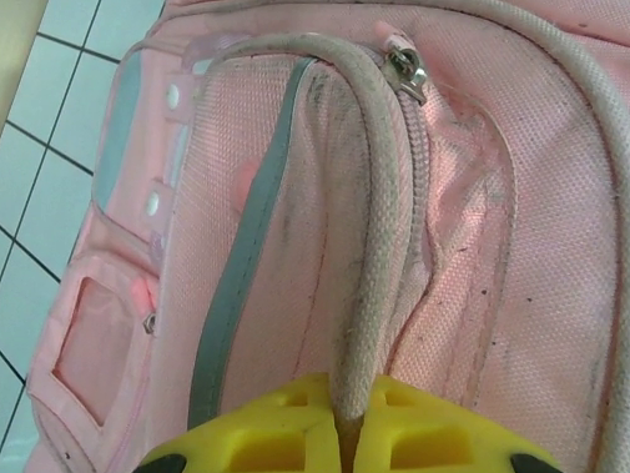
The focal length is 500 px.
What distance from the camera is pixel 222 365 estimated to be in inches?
4.44

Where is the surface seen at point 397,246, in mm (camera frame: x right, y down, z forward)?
(13, 2, 79)

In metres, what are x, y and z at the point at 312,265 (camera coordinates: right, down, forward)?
(0.000, 0.006, 0.100)

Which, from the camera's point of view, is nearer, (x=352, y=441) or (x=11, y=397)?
(x=352, y=441)

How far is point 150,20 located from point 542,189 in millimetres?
413

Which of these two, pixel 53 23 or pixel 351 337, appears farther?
pixel 53 23

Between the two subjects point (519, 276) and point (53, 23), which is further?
point (53, 23)

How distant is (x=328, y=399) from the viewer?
0.264 ft

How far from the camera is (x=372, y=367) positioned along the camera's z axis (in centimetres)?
7.7

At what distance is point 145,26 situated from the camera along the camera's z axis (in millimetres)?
422

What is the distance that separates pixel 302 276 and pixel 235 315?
0.020 meters

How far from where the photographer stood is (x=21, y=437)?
44.5 cm

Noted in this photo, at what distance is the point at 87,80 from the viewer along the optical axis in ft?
1.507

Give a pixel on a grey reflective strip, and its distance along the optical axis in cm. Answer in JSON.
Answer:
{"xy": [237, 282], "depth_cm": 11.2}

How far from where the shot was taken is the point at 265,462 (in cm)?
7.3

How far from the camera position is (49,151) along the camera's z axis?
480mm

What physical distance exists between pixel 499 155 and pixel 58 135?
18.86 inches

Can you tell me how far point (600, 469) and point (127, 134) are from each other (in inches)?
11.42
